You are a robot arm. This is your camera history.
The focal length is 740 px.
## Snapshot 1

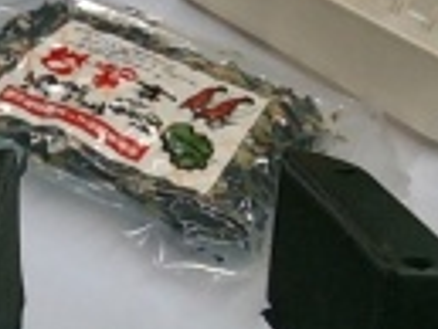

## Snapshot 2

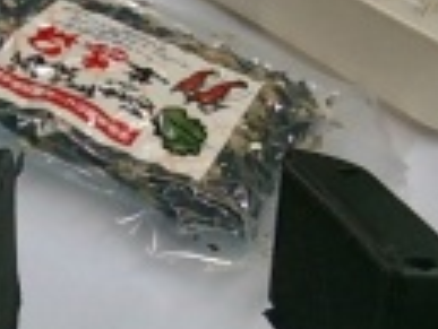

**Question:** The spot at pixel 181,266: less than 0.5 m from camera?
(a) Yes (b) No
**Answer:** a

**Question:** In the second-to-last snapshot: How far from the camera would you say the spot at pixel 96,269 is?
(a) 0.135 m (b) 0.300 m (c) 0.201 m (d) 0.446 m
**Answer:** b

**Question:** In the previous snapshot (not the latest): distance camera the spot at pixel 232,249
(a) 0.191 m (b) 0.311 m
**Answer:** b

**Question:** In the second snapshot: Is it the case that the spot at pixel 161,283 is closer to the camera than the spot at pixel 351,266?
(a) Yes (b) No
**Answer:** b

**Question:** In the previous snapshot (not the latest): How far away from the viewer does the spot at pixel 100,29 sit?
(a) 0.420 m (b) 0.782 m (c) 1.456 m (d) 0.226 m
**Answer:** a

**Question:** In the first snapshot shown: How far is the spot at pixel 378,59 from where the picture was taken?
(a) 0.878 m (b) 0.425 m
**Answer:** b

